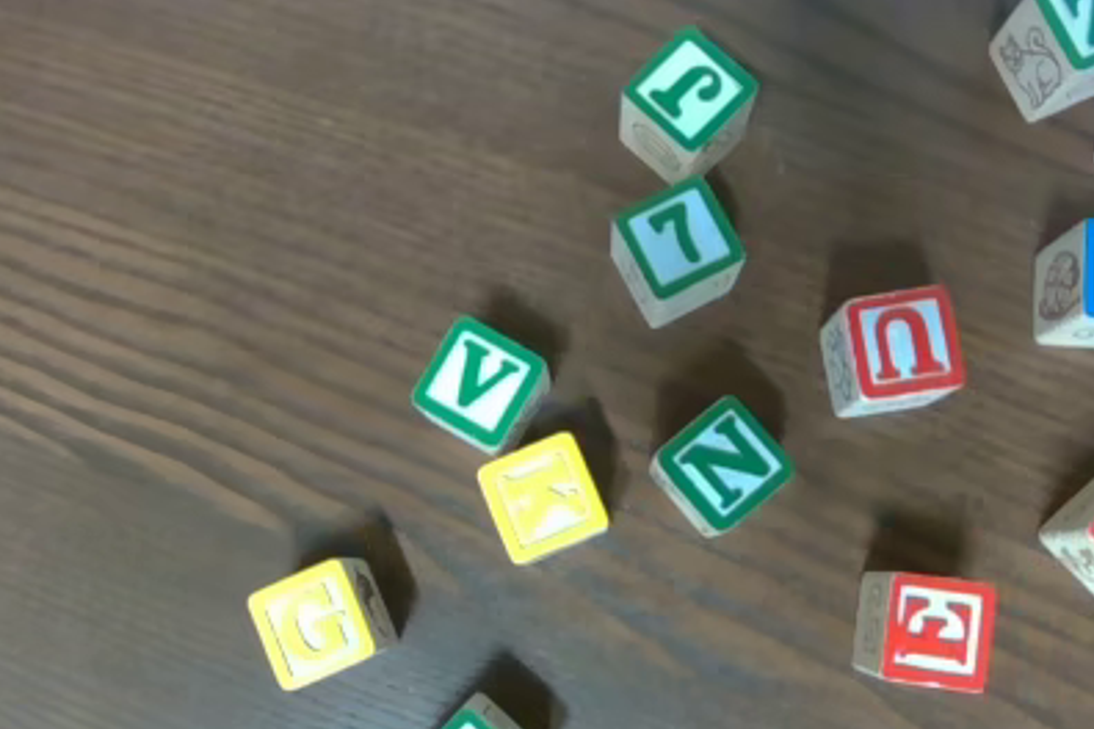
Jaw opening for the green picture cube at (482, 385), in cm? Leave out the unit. 3.2
